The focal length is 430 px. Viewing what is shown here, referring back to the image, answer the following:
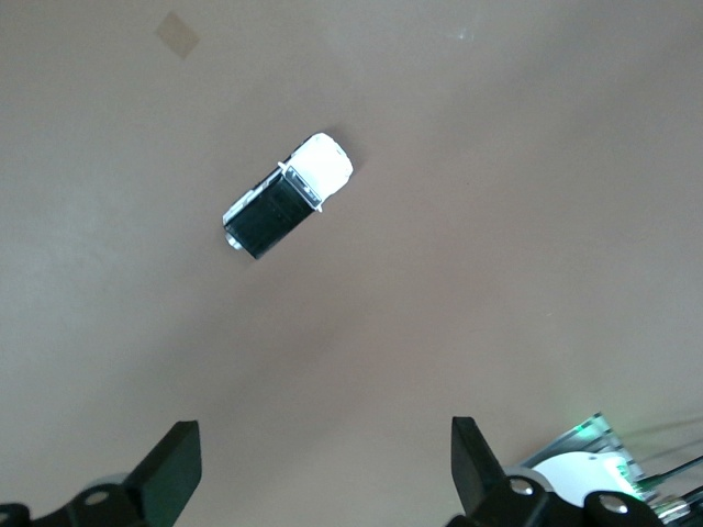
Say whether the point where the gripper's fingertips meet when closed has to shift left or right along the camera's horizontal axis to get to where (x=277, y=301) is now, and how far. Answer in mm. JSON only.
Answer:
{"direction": "left", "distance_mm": 72}

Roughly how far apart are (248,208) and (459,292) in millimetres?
248

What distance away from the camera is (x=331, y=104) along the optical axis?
38.8cm

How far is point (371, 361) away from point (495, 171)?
25.1 centimetres

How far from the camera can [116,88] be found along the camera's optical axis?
362mm

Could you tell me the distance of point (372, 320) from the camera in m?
0.478

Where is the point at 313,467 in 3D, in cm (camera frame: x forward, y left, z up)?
(54.9, 5.4, -25.8)

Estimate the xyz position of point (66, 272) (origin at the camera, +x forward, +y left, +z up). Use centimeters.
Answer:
(41.7, 28.5, -0.4)

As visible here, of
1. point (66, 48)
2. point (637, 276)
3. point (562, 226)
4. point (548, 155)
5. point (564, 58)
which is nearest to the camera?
point (66, 48)

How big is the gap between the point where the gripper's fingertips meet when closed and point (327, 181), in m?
0.264

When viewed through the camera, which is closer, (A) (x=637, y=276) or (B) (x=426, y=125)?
(B) (x=426, y=125)

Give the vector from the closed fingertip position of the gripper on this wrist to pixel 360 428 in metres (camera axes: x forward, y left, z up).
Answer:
(0.370, -0.018, -0.140)

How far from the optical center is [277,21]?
35.7 centimetres

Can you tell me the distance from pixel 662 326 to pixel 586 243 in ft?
0.577

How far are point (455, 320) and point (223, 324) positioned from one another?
25.9cm

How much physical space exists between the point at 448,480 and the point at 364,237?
0.381m

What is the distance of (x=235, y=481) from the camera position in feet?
1.781

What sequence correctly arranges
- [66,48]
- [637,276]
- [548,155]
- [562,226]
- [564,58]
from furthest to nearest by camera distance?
[637,276]
[562,226]
[548,155]
[564,58]
[66,48]

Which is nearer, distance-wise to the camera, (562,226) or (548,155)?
(548,155)

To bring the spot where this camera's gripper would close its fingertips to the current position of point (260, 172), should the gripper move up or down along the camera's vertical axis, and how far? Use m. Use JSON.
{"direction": "up", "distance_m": 0.153}

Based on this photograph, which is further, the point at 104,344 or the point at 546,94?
the point at 104,344

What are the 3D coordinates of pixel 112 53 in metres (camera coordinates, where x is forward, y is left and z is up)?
(0.352, 0.202, 0.180)

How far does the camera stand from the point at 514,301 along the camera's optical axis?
19.32 inches

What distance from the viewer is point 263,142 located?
0.394 meters

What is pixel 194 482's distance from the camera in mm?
144

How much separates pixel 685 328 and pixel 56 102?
0.733 m

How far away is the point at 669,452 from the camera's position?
62.3 cm
